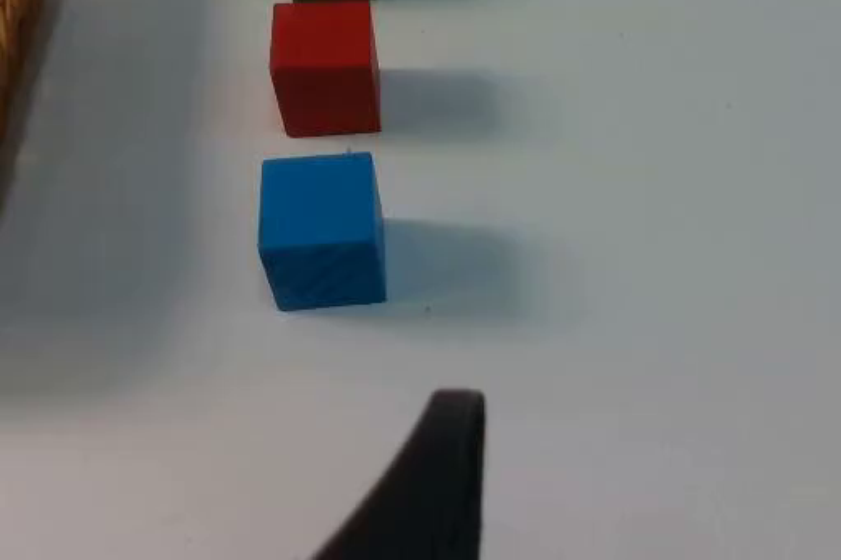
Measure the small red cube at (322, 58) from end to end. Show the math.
Real size ≈ 6.7 cm
Edge pixels: (319, 2), (328, 134)
Apparent size = √((328 − 319)² + (134 − 2)²) = 132 px
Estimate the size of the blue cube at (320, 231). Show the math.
Real size ≈ 6.7 cm
Edge pixels: (314, 156), (326, 305)
Apparent size = √((326 − 314)² + (305 − 156)²) = 149 px
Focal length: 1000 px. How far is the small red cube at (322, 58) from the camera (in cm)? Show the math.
Depth = focal length × real size ÷ apparent size = 1000 × 6.7 ÷ 132 = 50.8 cm
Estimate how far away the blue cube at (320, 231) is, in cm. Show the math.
Depth = focal length × real size ÷ apparent size = 1000 × 6.7 ÷ 149 = 45.0 cm
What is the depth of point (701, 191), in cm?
50.2
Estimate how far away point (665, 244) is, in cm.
48.0
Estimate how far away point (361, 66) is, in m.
0.49
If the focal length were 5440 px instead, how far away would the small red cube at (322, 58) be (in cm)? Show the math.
Depth = focal length × real size ÷ apparent size = 5440 × 6.7 ÷ 132 = 276.1 cm
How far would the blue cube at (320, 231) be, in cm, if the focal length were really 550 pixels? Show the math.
Depth = focal length × real size ÷ apparent size = 550 × 6.7 ÷ 149 = 24.7 cm
